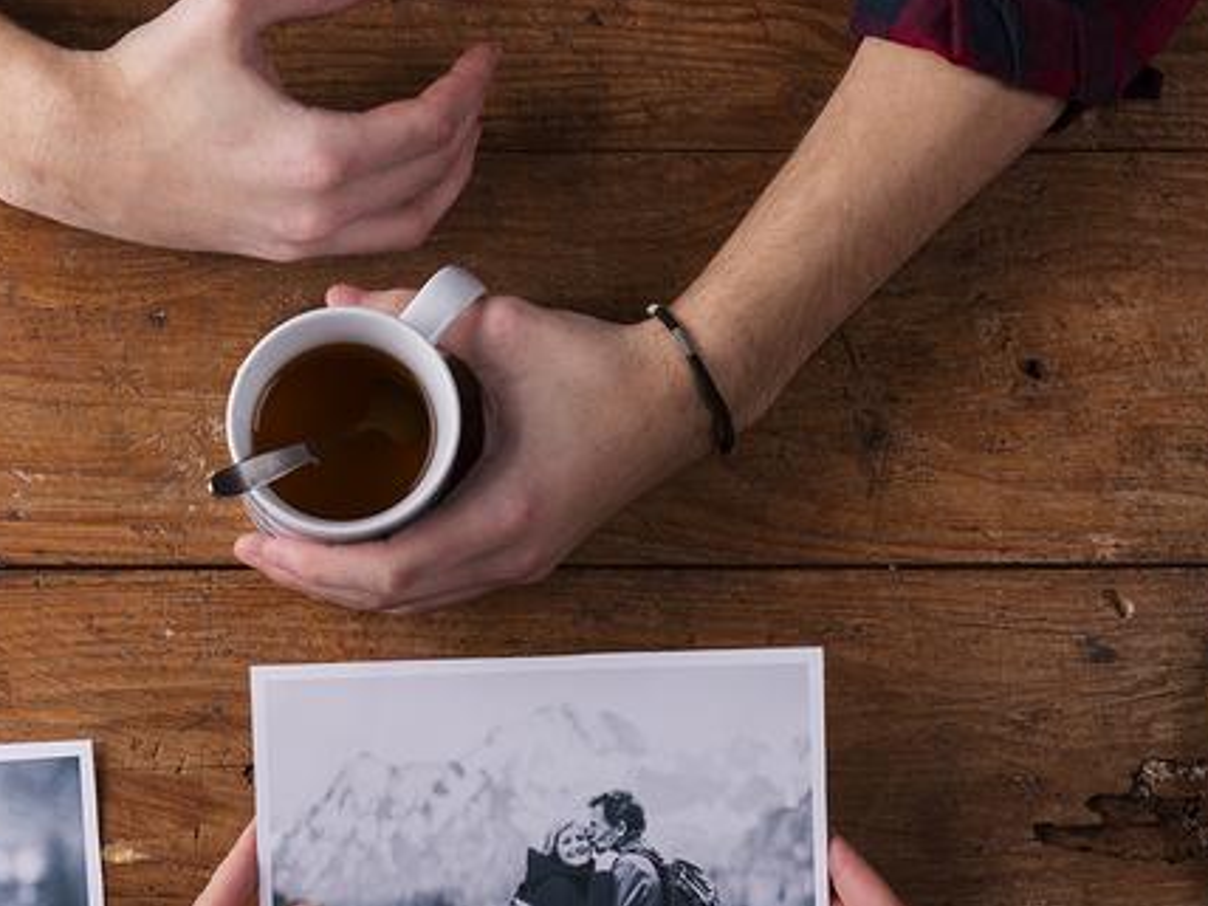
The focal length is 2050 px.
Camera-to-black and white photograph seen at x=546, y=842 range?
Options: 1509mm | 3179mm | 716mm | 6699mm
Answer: 716mm
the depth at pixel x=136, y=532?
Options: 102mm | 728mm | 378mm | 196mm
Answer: 728mm
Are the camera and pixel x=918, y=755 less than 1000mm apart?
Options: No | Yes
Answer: Yes
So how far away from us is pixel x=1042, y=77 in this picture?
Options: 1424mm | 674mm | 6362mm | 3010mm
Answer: 674mm
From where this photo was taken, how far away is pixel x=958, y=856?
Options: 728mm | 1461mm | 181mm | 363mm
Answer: 728mm
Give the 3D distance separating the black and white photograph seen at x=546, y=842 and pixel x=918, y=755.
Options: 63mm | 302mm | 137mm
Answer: 137mm
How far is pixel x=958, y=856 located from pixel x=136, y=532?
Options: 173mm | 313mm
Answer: 313mm
